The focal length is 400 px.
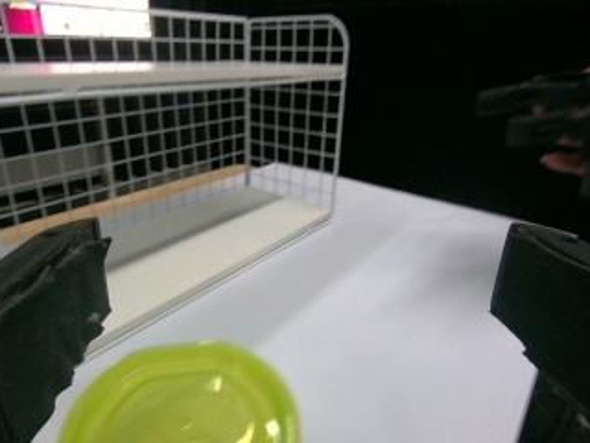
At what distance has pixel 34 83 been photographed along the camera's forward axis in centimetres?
20.7

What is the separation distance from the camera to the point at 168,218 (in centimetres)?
49.4

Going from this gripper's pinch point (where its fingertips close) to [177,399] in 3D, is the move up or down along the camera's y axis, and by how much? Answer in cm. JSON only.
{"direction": "down", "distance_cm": 7.9}

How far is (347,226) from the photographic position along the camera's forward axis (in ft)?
1.798

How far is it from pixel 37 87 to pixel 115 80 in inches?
1.92

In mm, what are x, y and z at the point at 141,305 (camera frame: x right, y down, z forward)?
(-131, 71, 331)

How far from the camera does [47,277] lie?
0.227 feet

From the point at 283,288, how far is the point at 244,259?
0.055m

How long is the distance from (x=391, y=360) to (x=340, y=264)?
148mm

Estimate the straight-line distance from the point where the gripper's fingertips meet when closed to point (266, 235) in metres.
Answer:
0.360

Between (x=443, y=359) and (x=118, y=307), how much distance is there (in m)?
0.265

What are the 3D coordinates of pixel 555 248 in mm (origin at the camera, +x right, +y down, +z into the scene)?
(50, 5, 81)

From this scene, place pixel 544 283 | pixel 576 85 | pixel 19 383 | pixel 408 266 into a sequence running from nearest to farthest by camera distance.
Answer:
pixel 19 383 → pixel 544 283 → pixel 576 85 → pixel 408 266

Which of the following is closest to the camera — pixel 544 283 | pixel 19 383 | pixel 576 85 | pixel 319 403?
pixel 19 383

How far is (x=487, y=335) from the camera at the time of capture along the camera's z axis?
35.2cm

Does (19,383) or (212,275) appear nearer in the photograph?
(19,383)

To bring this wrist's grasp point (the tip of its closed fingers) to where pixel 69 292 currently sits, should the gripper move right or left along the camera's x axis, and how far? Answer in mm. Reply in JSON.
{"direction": "left", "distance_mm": 45}

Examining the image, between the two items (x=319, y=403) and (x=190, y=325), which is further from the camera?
(x=190, y=325)

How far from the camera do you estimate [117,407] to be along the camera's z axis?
18.1 cm

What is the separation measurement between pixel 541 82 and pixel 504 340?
25.1cm

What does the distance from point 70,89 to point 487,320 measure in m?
0.379

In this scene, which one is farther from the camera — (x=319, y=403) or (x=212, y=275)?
(x=212, y=275)

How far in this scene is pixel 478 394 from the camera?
0.955ft

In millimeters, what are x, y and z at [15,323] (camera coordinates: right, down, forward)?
(-45, 16, 60)

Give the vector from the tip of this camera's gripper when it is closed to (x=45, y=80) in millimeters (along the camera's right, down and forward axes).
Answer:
(-140, -86, 98)

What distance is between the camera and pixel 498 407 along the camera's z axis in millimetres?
283

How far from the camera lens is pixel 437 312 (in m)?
0.376
